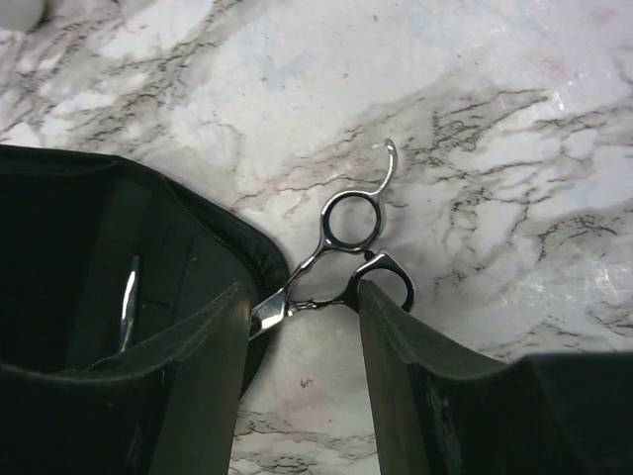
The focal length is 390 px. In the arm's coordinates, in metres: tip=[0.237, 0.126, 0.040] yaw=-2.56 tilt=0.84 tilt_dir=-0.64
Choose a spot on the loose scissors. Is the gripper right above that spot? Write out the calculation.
Loose scissors: pixel (316, 259)
Going straight down, the gripper lands at: (327, 278)
Gap right in the image ≈ -0.004 m
Gap up in the image ≈ 0.008 m
Image right, in the arm's axes = (cos(yaw), sin(yaw)) = (cos(-2.56), sin(-2.56)) = (-0.836, -0.549)
Image up, in the arm's axes = (-sin(yaw), cos(yaw)) = (0.549, -0.836)
Move = gap right * image right + gap up * image up = -0.004 * (-0.836, -0.549) + 0.008 * (0.549, -0.836) = (0.008, -0.004) m
Target = tip + move = (0.237, 0.126) + (0.008, -0.004) = (0.245, 0.122) m
Distance to move = sqrt(0.008^2 + (-0.004)^2) = 0.009 m
Lined up (within 0.02 m)? 0.009 < 0.02, so yes
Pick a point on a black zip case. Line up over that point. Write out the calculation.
Black zip case: pixel (89, 247)
Going straight down, the gripper lands at: (327, 278)
Gap right in the image ≈ -0.127 m
Gap up in the image ≈ 0.011 m
Image right, in the arm's axes = (cos(yaw), sin(yaw)) = (cos(-2.56), sin(-2.56)) = (-0.836, -0.549)
Image up, in the arm's axes = (-sin(yaw), cos(yaw)) = (0.549, -0.836)
Move = gap right * image right + gap up * image up = -0.127 * (-0.836, -0.549) + 0.011 * (0.549, -0.836) = (0.112, 0.061) m
Target = tip + move = (0.237, 0.126) + (0.112, 0.061) = (0.349, 0.187) m
Distance to move = sqrt(0.112^2 + 0.061^2) = 0.128 m
Already lined up (within 0.02 m)? 0.128 >= 0.02, so no
